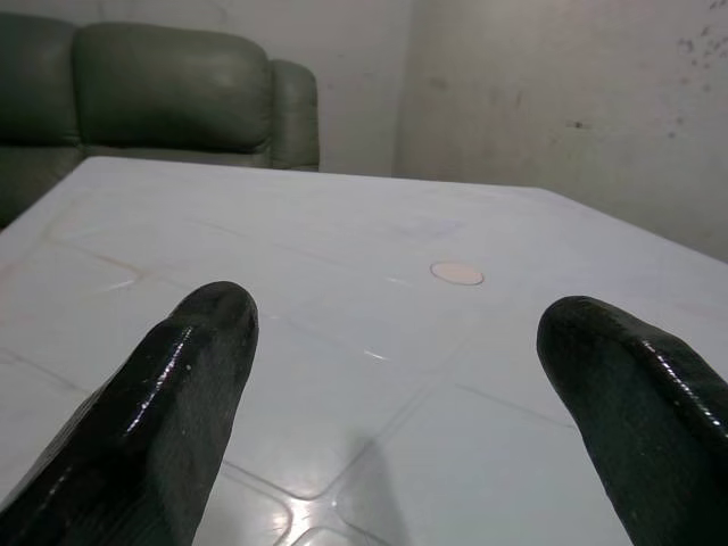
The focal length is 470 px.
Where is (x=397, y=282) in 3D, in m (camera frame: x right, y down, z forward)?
(0.024, 0.011, 0.407)

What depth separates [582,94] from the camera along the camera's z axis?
0.920 meters

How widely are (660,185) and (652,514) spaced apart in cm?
91.4

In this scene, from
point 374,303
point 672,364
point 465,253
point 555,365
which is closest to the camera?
point 672,364

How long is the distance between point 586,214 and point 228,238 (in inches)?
23.74

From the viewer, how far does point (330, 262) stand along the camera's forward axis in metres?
0.432

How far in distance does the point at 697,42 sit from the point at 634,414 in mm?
955

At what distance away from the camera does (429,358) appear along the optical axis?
304 millimetres

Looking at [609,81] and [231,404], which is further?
[609,81]

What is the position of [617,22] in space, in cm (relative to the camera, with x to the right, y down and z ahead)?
(46.5, -46.8, 86.2)

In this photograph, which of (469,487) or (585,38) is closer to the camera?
(469,487)

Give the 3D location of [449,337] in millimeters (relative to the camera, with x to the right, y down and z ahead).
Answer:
(58, 48, 331)

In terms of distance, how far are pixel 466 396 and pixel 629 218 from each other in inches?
29.19

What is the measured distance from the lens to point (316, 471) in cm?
21.0

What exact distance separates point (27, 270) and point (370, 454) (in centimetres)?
30.5

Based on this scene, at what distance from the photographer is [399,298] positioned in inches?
14.94

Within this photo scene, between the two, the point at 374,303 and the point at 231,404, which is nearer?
the point at 231,404

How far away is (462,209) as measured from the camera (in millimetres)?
749

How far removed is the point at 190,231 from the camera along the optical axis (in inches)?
18.10

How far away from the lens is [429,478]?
0.214 meters

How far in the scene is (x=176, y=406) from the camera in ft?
0.206

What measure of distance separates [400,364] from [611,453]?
0.221 metres

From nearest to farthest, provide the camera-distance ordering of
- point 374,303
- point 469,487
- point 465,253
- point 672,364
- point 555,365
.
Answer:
point 672,364, point 555,365, point 469,487, point 374,303, point 465,253
